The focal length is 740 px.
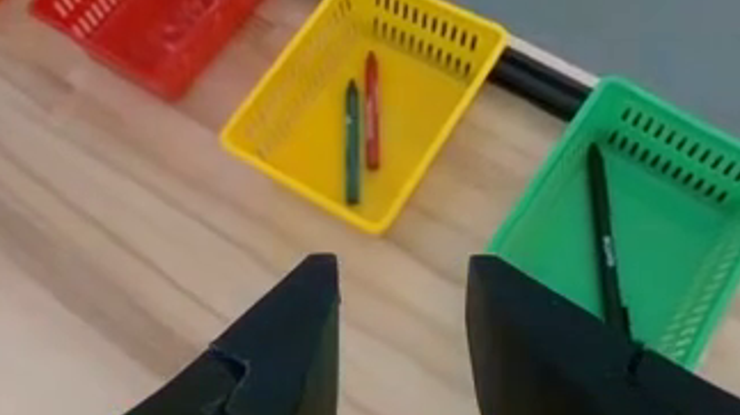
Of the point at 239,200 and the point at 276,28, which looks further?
the point at 276,28

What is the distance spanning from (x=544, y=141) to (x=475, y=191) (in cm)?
5.8

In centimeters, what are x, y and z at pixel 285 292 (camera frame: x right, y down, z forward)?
(-1.0, 1.0, 9.1)

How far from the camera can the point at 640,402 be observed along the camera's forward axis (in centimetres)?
6.7

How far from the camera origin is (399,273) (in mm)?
453

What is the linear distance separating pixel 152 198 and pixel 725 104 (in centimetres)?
121.3

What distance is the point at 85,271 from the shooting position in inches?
18.21

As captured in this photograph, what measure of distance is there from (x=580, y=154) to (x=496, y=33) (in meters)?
0.091

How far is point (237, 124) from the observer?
1.431ft

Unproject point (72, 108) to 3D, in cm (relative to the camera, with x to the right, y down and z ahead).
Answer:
(-20.9, -6.9, 51.0)

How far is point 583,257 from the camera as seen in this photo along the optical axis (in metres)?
0.448

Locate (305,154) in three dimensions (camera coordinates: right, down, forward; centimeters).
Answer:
(-4.2, -3.5, 48.3)

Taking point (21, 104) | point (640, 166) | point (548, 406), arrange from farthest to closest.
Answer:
1. point (21, 104)
2. point (640, 166)
3. point (548, 406)

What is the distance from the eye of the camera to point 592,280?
44.3 cm

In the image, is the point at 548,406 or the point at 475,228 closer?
the point at 548,406

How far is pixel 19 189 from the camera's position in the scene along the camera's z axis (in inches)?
19.18

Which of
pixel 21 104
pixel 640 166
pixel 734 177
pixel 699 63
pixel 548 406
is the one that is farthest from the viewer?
pixel 699 63

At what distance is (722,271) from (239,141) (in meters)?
0.278

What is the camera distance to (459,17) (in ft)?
1.506

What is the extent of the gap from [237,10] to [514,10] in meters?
1.074

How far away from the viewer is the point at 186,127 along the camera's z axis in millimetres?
499

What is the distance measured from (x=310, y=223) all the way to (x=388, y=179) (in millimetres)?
56

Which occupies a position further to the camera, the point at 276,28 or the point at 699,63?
the point at 699,63
